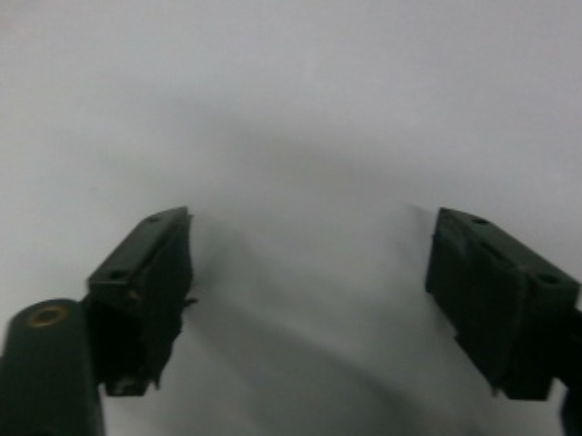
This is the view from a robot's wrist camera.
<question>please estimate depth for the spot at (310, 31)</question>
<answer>14.1 centimeters.</answer>
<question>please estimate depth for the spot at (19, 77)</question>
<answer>13.2 centimeters.</answer>
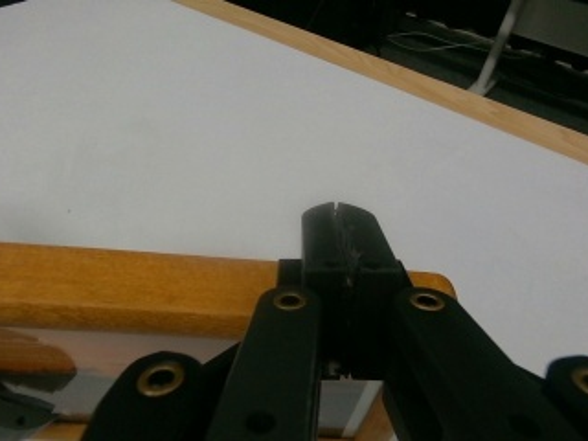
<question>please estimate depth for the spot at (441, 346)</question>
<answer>6.1 centimeters.</answer>
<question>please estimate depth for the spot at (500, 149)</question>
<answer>36.0 centimeters.</answer>
